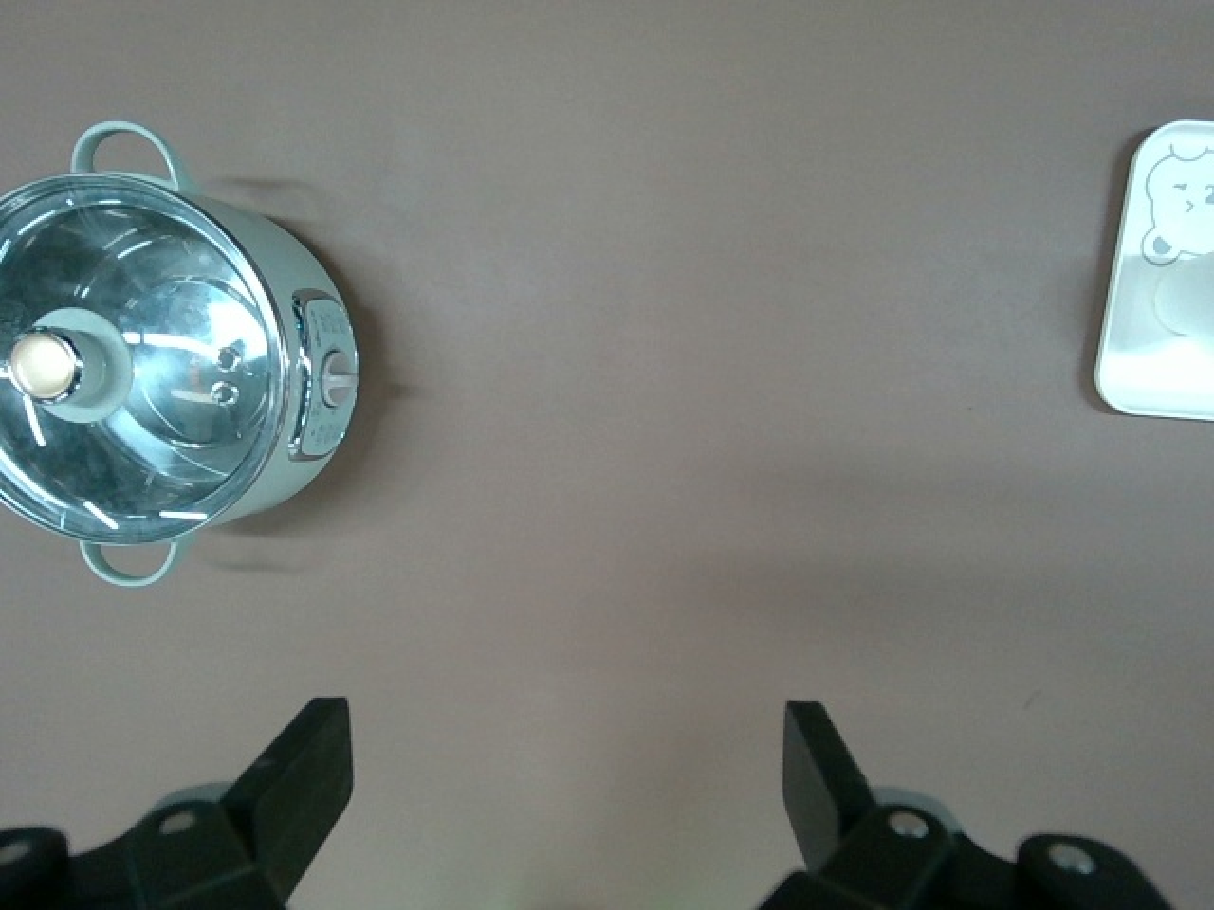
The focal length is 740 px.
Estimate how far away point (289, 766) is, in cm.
12.4
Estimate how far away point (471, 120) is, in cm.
57.5
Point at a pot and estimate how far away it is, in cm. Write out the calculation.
Location: (179, 355)
Edges: (22, 514), (253, 215)
Size in pixels = √((253 − 22)² + (514 − 215)²) = 378 px
Real size ≈ 25.5 cm
Depth = focal length × real size / size in pixels = 740 × 25.5 / 378 = 49.9 cm
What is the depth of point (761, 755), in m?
0.640
